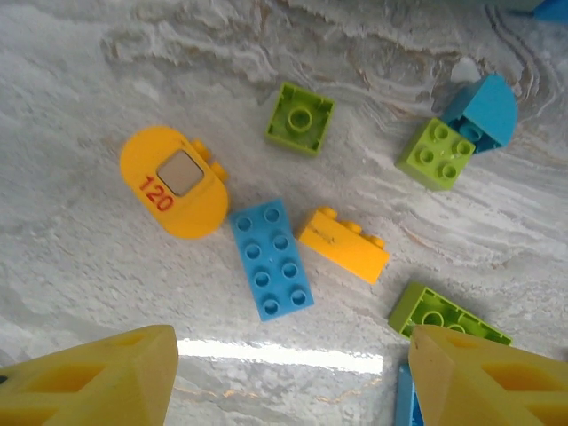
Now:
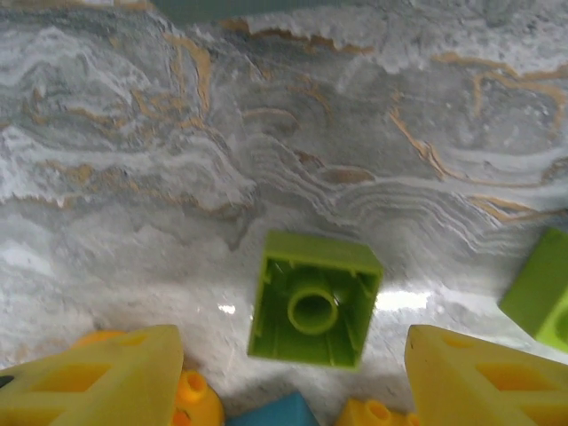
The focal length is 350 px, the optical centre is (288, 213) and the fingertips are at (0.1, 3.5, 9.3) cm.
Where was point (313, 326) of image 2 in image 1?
[299, 127]
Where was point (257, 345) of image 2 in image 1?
[271, 130]
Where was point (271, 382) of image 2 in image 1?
[264, 191]
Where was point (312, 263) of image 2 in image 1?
[304, 92]
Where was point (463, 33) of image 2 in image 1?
[382, 26]
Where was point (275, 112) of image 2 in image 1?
[294, 42]
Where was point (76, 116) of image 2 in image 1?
[199, 23]
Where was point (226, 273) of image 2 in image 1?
[253, 117]
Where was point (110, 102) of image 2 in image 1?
[217, 21]
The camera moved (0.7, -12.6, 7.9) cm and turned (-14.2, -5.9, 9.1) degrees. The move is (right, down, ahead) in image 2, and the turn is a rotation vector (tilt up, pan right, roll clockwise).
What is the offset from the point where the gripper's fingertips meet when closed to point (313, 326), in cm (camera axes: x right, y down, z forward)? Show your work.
Same point in image 1: (299, 127)
Lens distortion: small
Corrected for the turn = (299, 127) rotated by (14.2, 5.9, -9.1) degrees = (316, 22)
Shift in y = 22 - 326 = -304 px
Pixels from centre = 22 - 213 = -191 px
Depth = (focal length * move down - pixels from centre * move ahead) / shift = (350 * (-12.6) - (-191) * 7.9) / (-304) = (-4410 - (-1508.9)) / (-304) = -2901.1 / (-304) = 9.5 cm
Right of the camera = (x - centre x) * depth / focal length = (313 - 288) * 9.5 / 350 = 0.7 cm
Down from the camera = (y - centre y) * depth / focal length = (326 - 213) * 9.5 / 350 = 3.1 cm
Offset = (right, down, depth) - fingertips = (0.7, 3.1, 9.5) - (0.1, 3.5, 9.3) = (0.6, -0.4, 0.2) cm
Is that point where the fingertips would close? yes
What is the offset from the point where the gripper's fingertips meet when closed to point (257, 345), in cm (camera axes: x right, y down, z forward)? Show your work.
Same point in image 1: (271, 130)
Lens distortion: small
Corrected for the turn = (271, 130) rotated by (14.2, 5.9, -9.1) degrees = (286, 32)
Shift in y = 32 - 345 = -313 px
Pixels from centre = 32 - 213 = -181 px
Depth = (focal length * move down - pixels from centre * move ahead) / shift = (350 * (-12.6) - (-181) * 7.9) / (-313) = (-4410 - (-1429.9)) / (-313) = -2980.1 / (-313) = 9.5 cm
Right of the camera = (x - centre x) * depth / focal length = (257 - 288) * 9.5 / 350 = -0.8 cm
Down from the camera = (y - centre y) * depth / focal length = (345 - 213) * 9.5 / 350 = 3.6 cm
Offset = (right, down, depth) - fingertips = (-0.8, 3.6, 9.5) - (0.1, 3.5, 9.3) = (-0.9, 0.1, 0.2) cm
Is that point where the fingertips would close? yes
